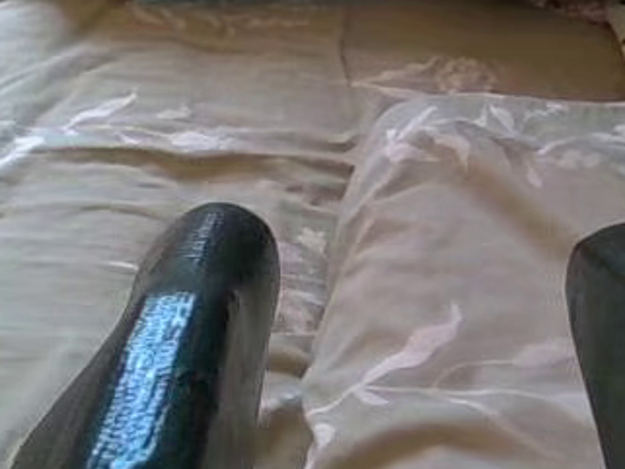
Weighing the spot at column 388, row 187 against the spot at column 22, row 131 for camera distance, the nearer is the spot at column 388, row 187.
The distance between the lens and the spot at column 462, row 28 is 78.5 centimetres.
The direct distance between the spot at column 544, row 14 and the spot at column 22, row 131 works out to 51.8 centimetres.
